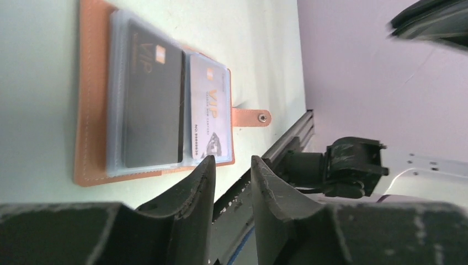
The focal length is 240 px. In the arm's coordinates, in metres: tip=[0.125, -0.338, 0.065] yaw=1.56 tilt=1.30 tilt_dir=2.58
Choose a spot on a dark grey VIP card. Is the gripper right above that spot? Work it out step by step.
Dark grey VIP card: pixel (153, 110)
Going straight down, the gripper lands at: (173, 160)
Offset right in the image ≈ -0.021 m
Offset up in the image ≈ 0.034 m
Image right, in the arm's axes = (cos(yaw), sin(yaw)) = (cos(1.56), sin(1.56)) = (0.011, 1.000)
Image up, in the arm's axes = (-sin(yaw), cos(yaw)) = (-1.000, 0.011)
Move = offset right * image right + offset up * image up = -0.021 * (0.011, 1.000) + 0.034 * (-1.000, 0.011) = (-0.034, -0.021) m
Goal = tip + move = (0.125, -0.338) + (-0.034, -0.021) = (0.091, -0.359) m
Distance to move = sqrt((-0.034)^2 + (-0.021)^2) = 0.040 m
Lined up (within 0.02 m)? 0.040 >= 0.02, so no
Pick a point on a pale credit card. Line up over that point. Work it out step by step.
Pale credit card: pixel (210, 103)
Going straight down, the gripper lands at: (173, 160)
Offset right in the image ≈ 0.043 m
Offset up in the image ≈ 0.050 m
Image right, in the arm's axes = (cos(yaw), sin(yaw)) = (cos(1.56), sin(1.56)) = (0.011, 1.000)
Image up, in the arm's axes = (-sin(yaw), cos(yaw)) = (-1.000, 0.011)
Move = offset right * image right + offset up * image up = 0.043 * (0.011, 1.000) + 0.050 * (-1.000, 0.011) = (-0.050, 0.044) m
Goal = tip + move = (0.125, -0.338) + (-0.050, 0.044) = (0.075, -0.294) m
Distance to move = sqrt((-0.050)^2 + 0.044^2) = 0.067 m
Lined up already (within 0.02 m)? 0.067 >= 0.02, so no
